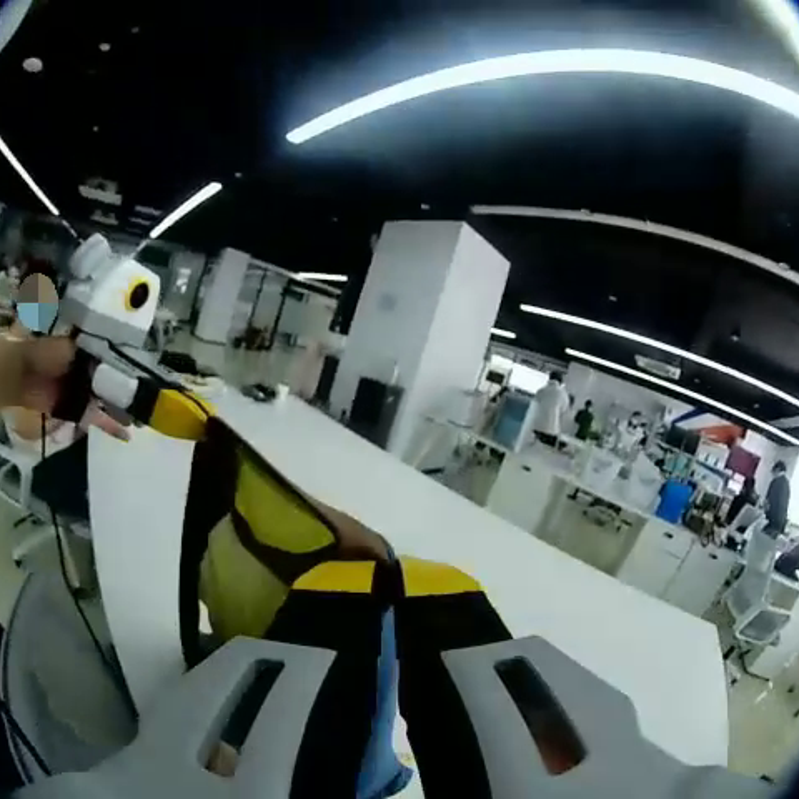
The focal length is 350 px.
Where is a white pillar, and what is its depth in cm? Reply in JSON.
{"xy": [418, 337], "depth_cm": 307.1}
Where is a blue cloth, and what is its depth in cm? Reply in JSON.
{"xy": [678, 491], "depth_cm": 172.4}
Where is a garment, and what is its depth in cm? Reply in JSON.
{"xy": [551, 400], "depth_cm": 415.0}
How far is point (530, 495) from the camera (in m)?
2.33
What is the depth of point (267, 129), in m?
2.26
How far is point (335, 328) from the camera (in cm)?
380.6
